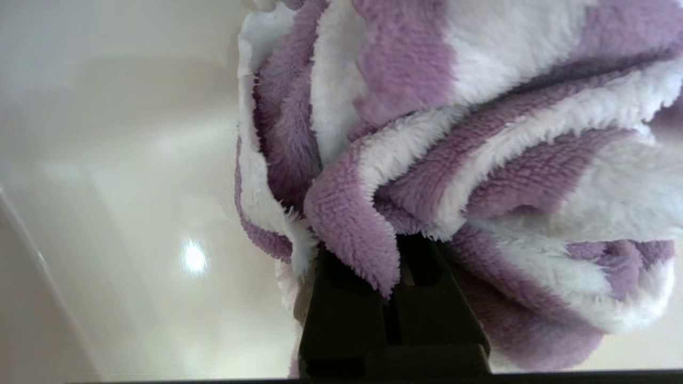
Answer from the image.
What's the depth to the surface at <167, 237>, in metres?
0.166
need distance the surface at <163, 208> to the surface at <88, 134>
I need it in metres.
0.045
From the camera, how far is the surface at <163, 208>, in metres?
0.163
In three-dimensional space, how far apart are the surface at <60, 223> and the surface at <65, 153>, in metres?
0.034
What's the camera's distance to the surface at <171, 206>, in metres?
0.162
What's the range from the camera to the surface at <88, 134>, in metres?
0.151
From the viewpoint of this shot, is the surface at <143, 196> under 0.12 metres away?
no
Give me the depth of the surface at <60, 223>. I need it in metres.
0.160
